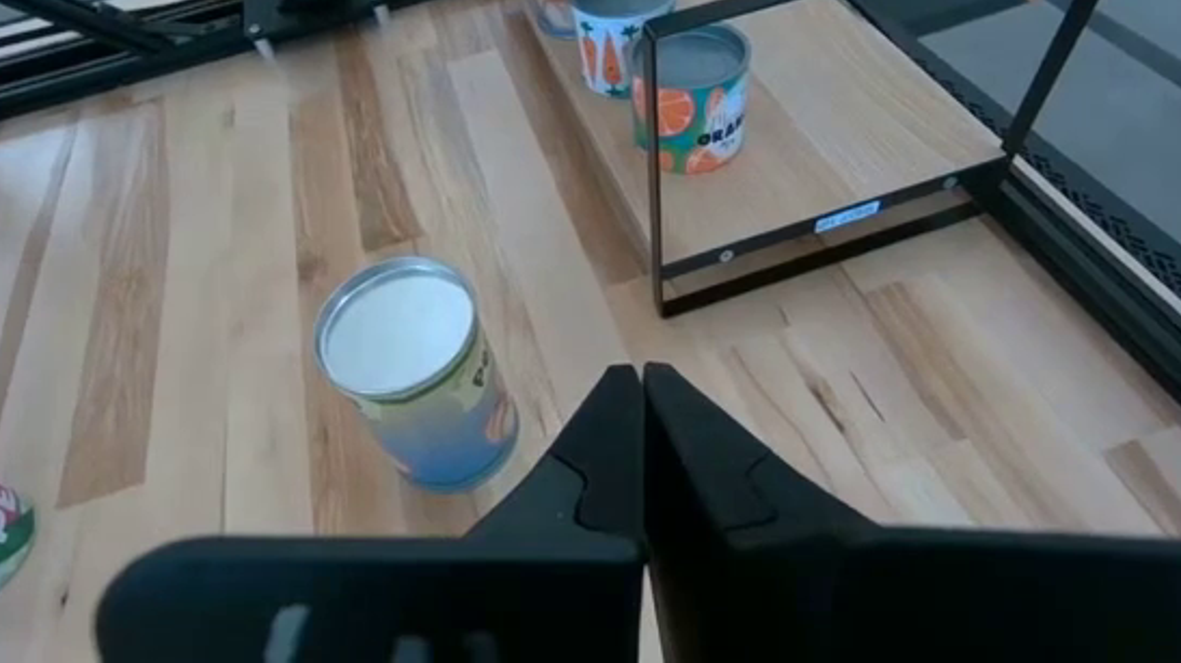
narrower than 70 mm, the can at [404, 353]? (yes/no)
Yes.
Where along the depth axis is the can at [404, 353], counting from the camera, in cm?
The distance from the camera to the can at [404, 353] is 28.1 cm.
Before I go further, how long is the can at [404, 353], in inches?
Judging from the image, the can at [404, 353] is about 4.4 in long.
